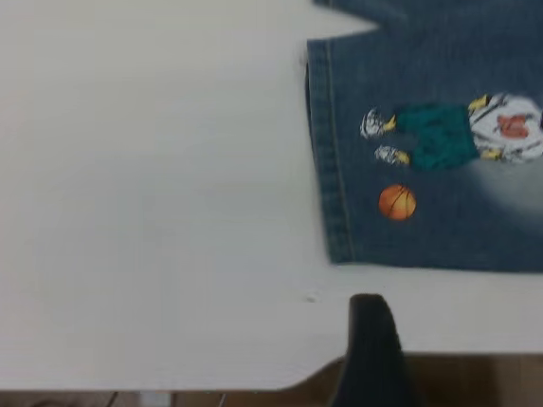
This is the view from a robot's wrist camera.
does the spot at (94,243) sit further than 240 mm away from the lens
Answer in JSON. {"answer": true}
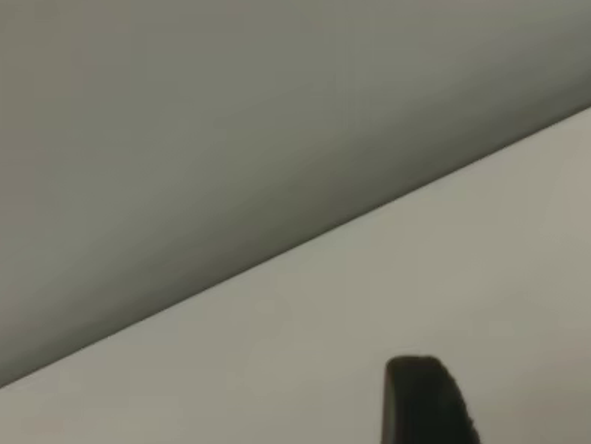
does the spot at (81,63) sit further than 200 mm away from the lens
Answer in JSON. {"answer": true}
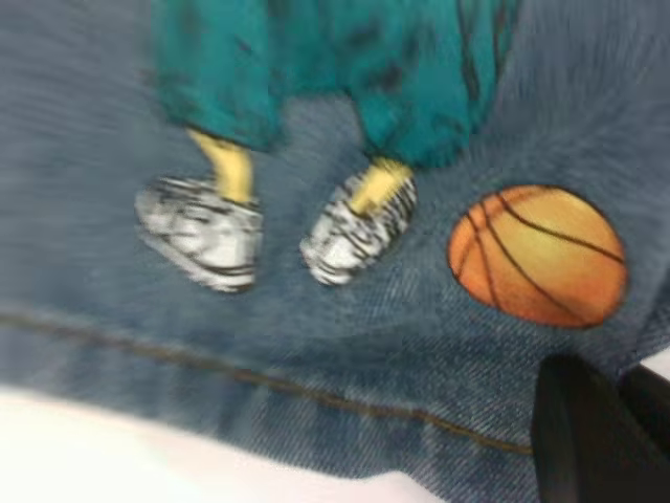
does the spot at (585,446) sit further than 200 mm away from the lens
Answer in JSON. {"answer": false}
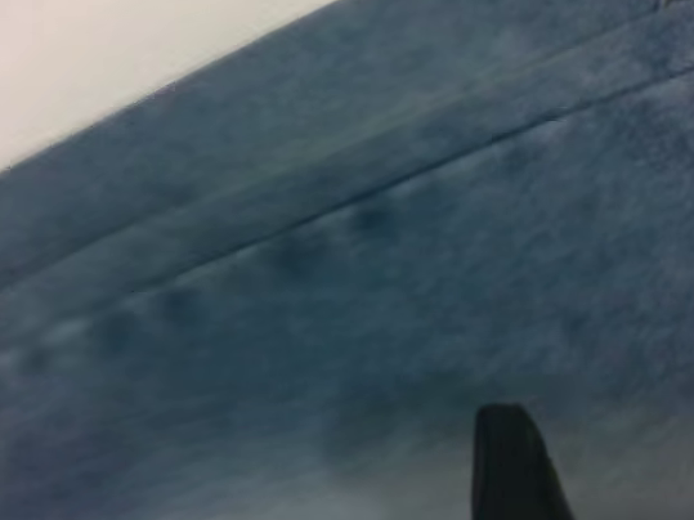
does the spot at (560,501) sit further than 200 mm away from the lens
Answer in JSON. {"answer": false}
